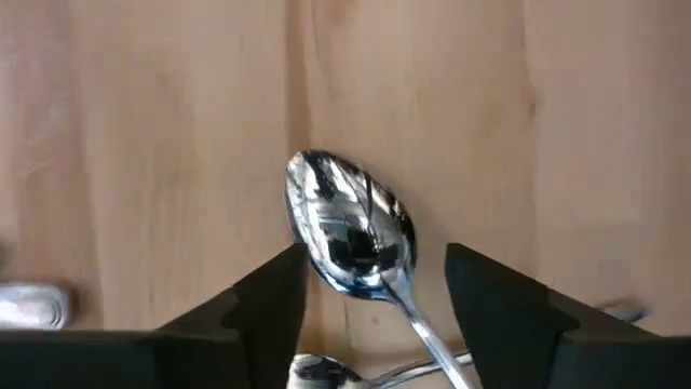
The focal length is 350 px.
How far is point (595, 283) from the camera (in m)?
0.15
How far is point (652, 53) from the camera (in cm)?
14.8
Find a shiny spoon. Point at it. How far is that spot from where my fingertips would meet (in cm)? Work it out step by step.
Where the fingertips would meet: pixel (380, 258), depth ≈ 11.0 cm
Shiny spoon: pixel (351, 228), depth ≈ 12.8 cm
Forward = object depth - fingertip depth = 12.8 - 11.0 = 1.8 cm
Right of the fingertips ≈ -0.9 cm
Down from the fingertips ≈ -0.8 cm
Distance = √(forward² + right² + down²) = √(1.8² + (-0.9)² + (-0.8)²) = 2.2 cm
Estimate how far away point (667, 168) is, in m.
0.15
